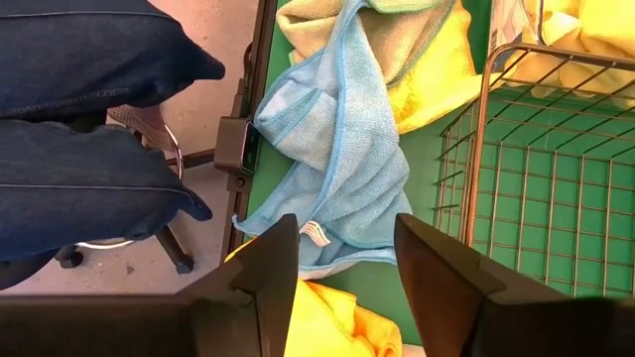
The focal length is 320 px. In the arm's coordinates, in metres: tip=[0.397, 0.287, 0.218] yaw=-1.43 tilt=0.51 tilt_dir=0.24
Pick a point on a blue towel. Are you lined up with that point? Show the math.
Blue towel: at (332, 164)
Going straight down, the gripper lands at: (339, 228)
Offset right in the picture ≈ -0.005 m
Offset up in the picture ≈ 0.049 m
Picture right, in the arm's axes = (cos(yaw), sin(yaw)) = (cos(-1.43), sin(-1.43)) = (0.140, -0.990)
Picture up, in the arm's axes = (-sin(yaw), cos(yaw)) = (0.990, 0.140)
Move = offset right * picture right + offset up * picture up = -0.005 * (0.140, -0.990) + 0.049 * (0.990, 0.140) = (0.048, 0.012) m
Target = tip + move = (0.397, 0.287) + (0.048, 0.012) = (0.445, 0.299) m
Distance to move = sqrt(0.048^2 + 0.012^2) = 0.049 m
Lined up (within 0.02 m)? 0.049 >= 0.02, so no
